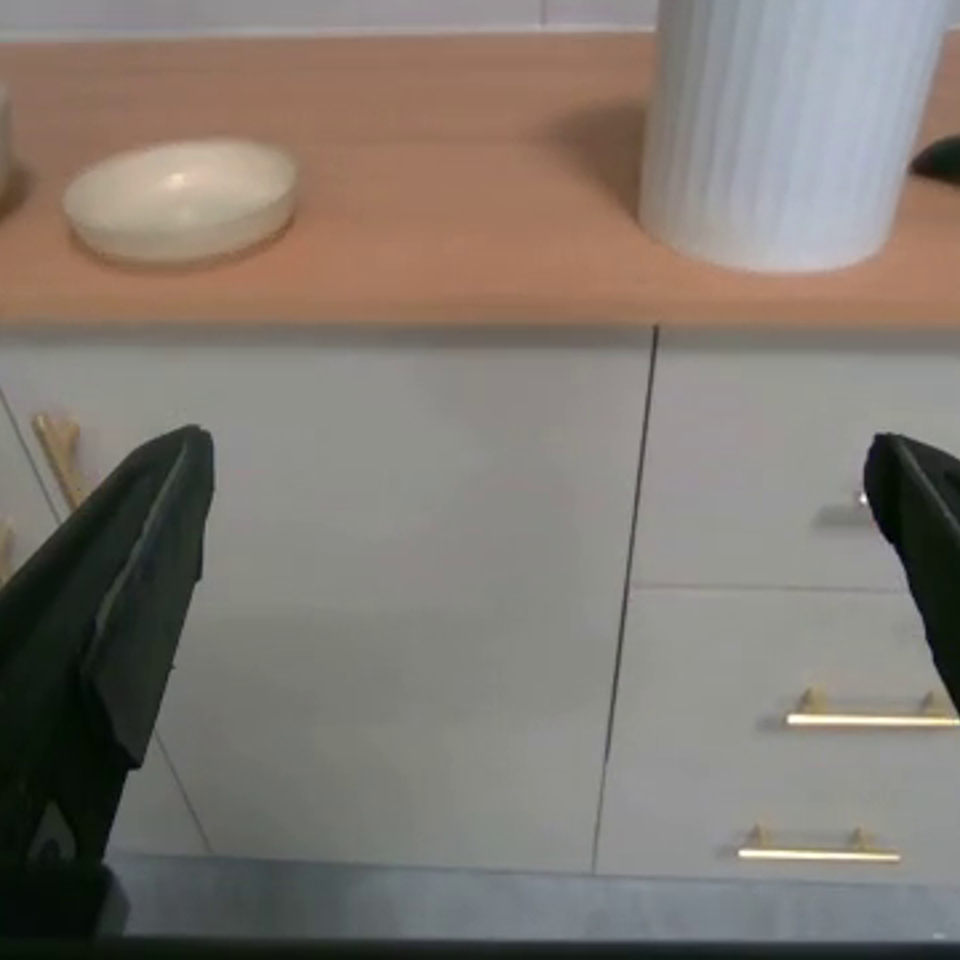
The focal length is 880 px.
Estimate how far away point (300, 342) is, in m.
0.48
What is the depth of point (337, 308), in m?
0.44
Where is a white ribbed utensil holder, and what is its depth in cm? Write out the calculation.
Position in the image: (790, 94)
Endpoints: (651, 116), (913, 142)
Span in the image = √((913 − 651)² + (142 − 116)²) = 263 px
Real span ≈ 13.1 cm
Distance = focal length × real span ÷ span in the image = 880 × 13.1 ÷ 263 = 43.8 cm
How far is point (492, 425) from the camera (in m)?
0.51
